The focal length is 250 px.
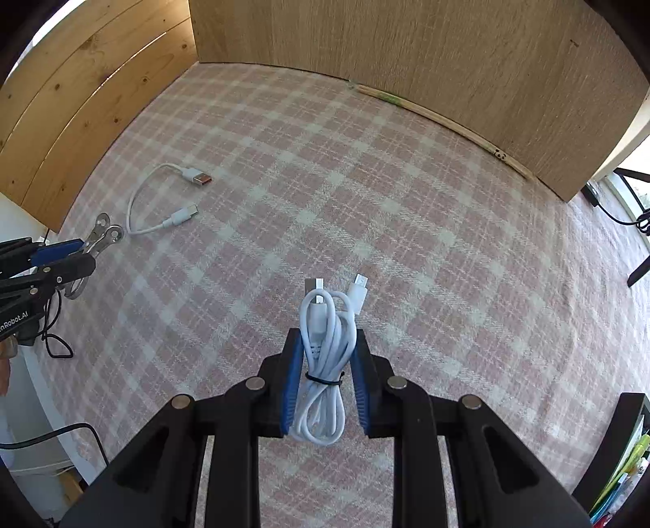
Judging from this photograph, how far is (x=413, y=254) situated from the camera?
0.576ft

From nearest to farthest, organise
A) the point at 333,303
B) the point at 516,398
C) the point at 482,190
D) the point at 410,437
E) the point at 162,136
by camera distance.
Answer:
the point at 410,437 < the point at 333,303 < the point at 516,398 < the point at 482,190 < the point at 162,136

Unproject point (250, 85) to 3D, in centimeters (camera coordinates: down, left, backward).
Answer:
(-23.2, 9.3, -24.0)

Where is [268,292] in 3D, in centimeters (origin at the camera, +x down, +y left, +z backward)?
(1.5, 4.0, -17.5)

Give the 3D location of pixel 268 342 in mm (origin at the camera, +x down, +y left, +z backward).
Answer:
(50, 40, -167)

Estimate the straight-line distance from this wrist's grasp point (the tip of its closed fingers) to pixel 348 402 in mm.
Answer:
60

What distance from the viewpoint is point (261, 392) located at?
0.236 ft

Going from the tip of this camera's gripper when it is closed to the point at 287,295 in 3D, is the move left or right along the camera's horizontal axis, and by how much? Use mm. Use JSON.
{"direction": "left", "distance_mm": 27}

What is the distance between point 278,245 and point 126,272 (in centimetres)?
16.1

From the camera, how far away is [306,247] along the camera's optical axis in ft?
0.597

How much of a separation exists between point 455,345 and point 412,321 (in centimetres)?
3.8

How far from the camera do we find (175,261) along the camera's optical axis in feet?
0.614

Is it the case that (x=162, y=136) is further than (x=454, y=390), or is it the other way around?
(x=162, y=136)

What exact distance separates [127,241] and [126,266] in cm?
2.7

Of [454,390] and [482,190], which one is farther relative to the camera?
[482,190]

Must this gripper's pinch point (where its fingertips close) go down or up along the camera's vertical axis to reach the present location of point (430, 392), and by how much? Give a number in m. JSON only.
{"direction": "down", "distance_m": 0.048}

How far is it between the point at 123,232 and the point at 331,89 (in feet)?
0.896

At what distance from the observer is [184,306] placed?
6.96 inches

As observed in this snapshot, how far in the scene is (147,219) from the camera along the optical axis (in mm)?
200

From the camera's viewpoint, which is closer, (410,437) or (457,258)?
(410,437)

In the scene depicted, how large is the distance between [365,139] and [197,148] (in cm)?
17.3

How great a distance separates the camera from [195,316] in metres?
0.174

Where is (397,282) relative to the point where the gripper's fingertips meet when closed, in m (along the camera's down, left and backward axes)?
(-0.029, -0.050, -0.042)

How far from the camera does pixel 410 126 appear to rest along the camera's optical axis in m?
0.205

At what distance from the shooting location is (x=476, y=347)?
155 millimetres

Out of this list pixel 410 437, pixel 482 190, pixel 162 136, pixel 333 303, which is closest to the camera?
pixel 410 437

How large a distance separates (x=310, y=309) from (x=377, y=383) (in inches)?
1.97
